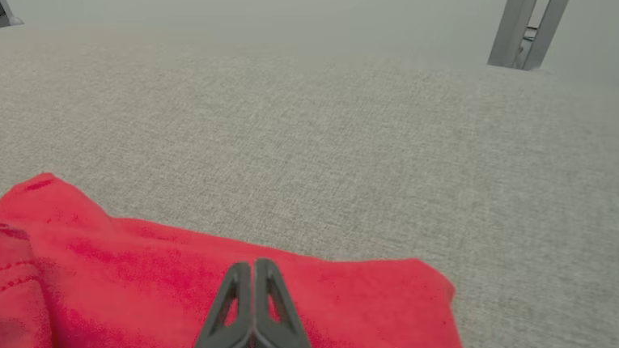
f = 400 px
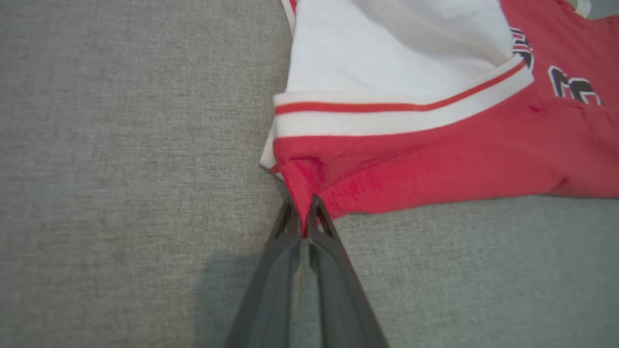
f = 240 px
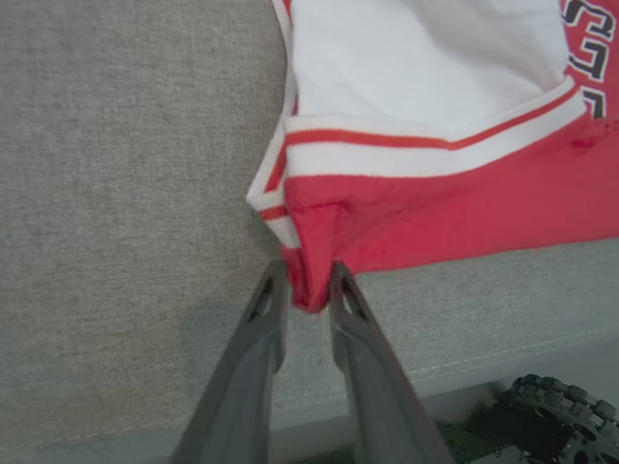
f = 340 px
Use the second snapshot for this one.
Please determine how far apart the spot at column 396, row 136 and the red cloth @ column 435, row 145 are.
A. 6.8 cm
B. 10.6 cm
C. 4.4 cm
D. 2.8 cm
D.
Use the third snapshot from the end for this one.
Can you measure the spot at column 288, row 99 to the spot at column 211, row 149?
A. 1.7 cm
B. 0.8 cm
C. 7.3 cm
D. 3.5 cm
C.
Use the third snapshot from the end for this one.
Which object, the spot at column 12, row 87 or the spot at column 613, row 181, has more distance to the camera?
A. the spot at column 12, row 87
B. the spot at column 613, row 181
A.
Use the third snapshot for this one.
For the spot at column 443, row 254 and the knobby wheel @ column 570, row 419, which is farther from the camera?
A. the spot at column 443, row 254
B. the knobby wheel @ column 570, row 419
B.
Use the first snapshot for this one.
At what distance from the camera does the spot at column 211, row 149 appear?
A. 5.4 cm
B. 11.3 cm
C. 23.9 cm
C.
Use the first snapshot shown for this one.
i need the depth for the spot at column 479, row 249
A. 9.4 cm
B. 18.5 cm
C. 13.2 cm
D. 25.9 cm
B.
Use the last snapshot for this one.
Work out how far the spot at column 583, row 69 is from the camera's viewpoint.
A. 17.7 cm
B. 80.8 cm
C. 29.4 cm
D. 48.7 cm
A.
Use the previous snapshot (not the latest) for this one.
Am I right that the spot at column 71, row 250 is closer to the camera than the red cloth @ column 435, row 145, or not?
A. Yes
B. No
A.
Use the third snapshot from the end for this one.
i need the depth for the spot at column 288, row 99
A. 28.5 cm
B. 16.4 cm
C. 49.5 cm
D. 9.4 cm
A.
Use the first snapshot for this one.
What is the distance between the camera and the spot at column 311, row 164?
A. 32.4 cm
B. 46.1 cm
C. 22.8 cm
C.
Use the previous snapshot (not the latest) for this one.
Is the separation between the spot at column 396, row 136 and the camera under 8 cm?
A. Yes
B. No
B.
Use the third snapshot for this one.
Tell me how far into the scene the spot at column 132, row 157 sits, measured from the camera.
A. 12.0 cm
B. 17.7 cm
A.
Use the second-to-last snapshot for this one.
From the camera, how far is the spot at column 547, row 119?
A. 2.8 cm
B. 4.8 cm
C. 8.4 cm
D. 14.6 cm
D.
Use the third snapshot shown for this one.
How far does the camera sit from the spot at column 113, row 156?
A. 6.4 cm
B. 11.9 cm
B.
